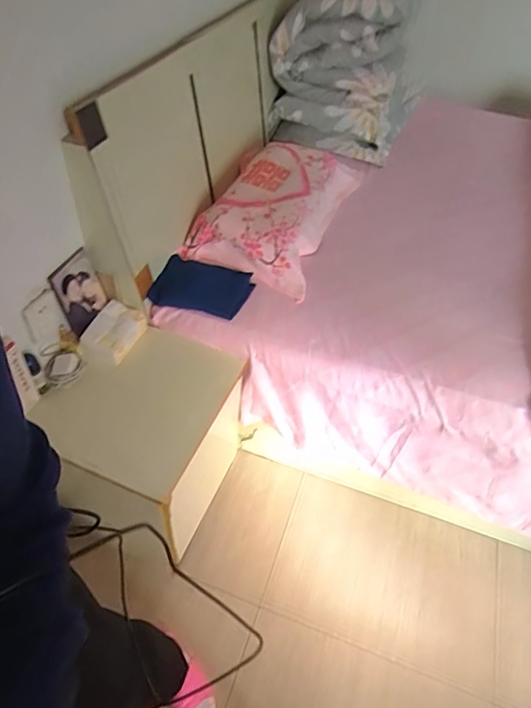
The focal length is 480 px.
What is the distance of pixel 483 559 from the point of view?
129.7 centimetres

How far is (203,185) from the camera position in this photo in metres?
1.283

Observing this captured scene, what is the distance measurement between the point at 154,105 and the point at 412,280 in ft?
2.695

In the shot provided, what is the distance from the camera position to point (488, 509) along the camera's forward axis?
1.156 metres

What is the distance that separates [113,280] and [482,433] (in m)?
0.881

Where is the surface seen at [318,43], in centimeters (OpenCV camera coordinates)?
(15.7, -92.0, 140.9)

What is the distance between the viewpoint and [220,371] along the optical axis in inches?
42.56

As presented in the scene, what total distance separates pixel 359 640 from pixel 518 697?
0.382 m

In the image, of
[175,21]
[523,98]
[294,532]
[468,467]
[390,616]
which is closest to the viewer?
[175,21]

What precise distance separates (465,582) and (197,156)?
1327 mm

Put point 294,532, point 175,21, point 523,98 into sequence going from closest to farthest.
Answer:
point 175,21 < point 294,532 < point 523,98

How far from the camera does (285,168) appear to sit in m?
1.273

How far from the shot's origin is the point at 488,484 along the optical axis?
110.3 centimetres

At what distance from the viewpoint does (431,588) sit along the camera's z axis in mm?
1267

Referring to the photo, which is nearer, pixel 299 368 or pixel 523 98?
pixel 299 368

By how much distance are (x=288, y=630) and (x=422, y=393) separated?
0.676m

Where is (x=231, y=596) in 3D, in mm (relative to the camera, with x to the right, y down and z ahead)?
(-86, 619, 1212)

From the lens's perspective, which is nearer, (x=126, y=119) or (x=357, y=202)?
(x=126, y=119)

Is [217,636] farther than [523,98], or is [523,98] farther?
[523,98]

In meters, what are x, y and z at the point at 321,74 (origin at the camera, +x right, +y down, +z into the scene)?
(0.174, -0.874, 1.487)

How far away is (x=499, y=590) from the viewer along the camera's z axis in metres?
1.257

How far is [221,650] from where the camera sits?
3.642ft

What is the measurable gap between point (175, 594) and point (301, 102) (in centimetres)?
146.4
